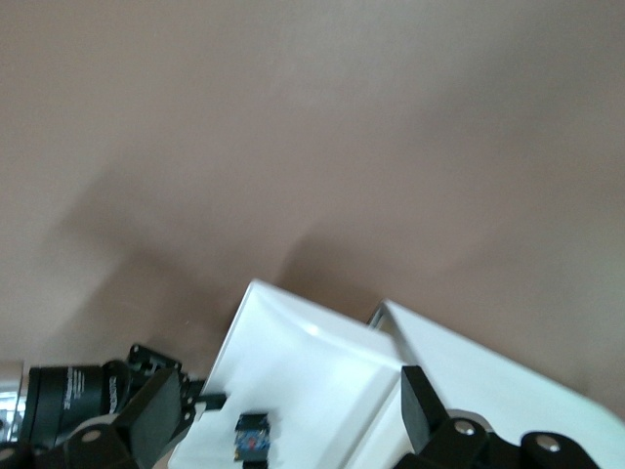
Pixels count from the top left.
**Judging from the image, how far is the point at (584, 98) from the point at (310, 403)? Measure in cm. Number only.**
47.8

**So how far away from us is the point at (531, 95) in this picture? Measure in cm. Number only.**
43.7

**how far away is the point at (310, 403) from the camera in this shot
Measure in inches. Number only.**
16.9

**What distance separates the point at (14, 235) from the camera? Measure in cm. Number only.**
45.4

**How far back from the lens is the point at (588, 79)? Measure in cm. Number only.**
43.5

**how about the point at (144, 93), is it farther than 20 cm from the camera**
Yes.

